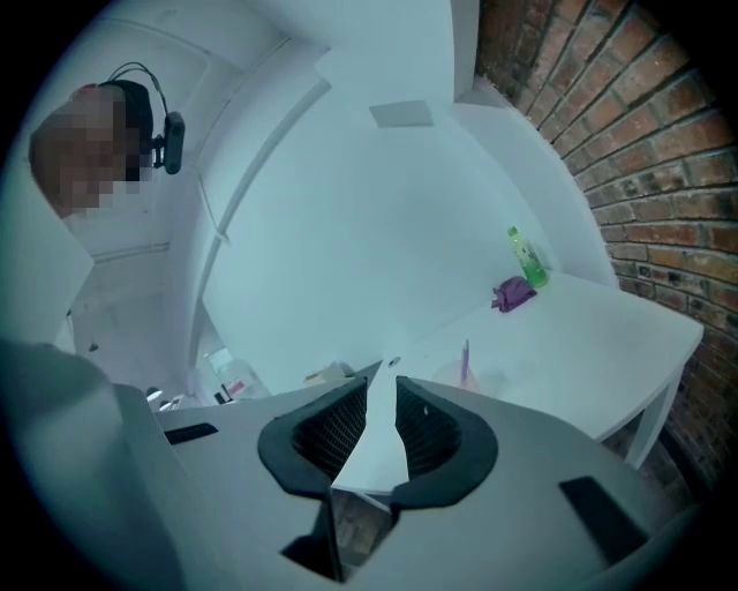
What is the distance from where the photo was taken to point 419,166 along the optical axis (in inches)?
21.95

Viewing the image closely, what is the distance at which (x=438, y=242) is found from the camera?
604 mm

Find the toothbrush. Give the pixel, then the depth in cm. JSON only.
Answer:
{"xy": [466, 360], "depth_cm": 21.6}

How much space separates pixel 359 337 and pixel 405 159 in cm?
78.4

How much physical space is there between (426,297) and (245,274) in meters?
1.122

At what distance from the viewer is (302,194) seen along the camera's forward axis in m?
0.736

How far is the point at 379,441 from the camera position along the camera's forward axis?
324 millimetres

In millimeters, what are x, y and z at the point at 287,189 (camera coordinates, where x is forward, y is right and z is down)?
(756, -447, -533)

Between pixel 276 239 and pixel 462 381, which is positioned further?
pixel 276 239

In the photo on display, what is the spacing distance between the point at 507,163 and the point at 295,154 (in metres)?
0.921

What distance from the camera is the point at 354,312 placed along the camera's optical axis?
781 millimetres

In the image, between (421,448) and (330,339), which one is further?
(330,339)

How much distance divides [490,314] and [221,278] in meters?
1.717

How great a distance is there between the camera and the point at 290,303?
2.959 ft

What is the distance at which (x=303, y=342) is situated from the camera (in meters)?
0.937

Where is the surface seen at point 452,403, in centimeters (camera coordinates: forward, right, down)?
(6.5, 3.4, 4.8)

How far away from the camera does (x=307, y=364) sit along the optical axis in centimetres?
97.6

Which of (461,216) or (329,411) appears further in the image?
(461,216)
